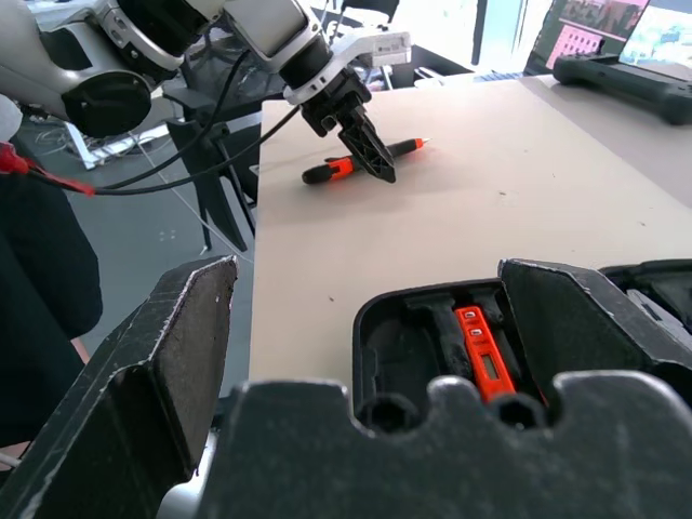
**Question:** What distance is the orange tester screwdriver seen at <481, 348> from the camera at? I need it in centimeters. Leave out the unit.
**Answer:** 24.2

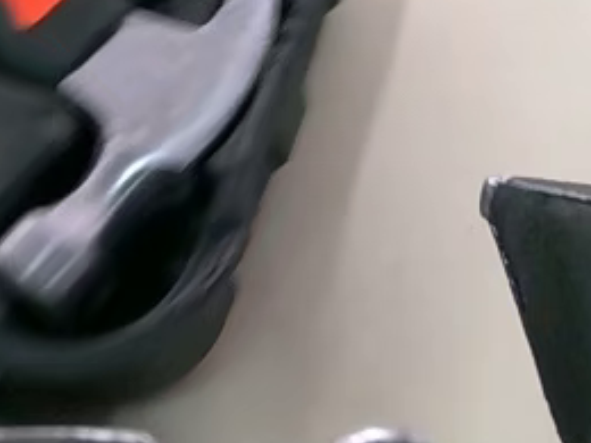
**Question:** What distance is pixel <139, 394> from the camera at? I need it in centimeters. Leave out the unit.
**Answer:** 16.1

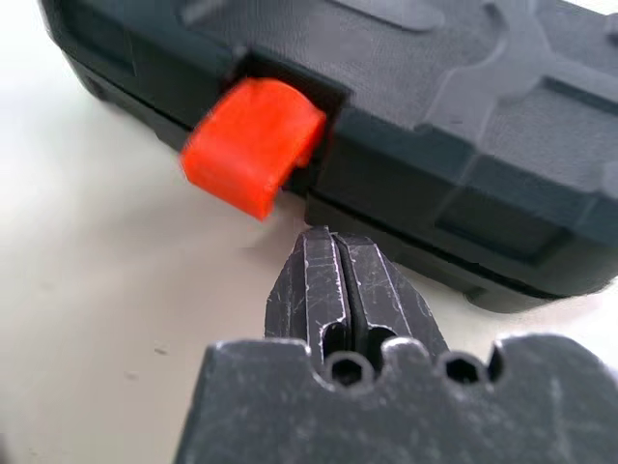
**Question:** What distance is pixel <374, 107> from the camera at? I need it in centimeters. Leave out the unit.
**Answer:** 9.7

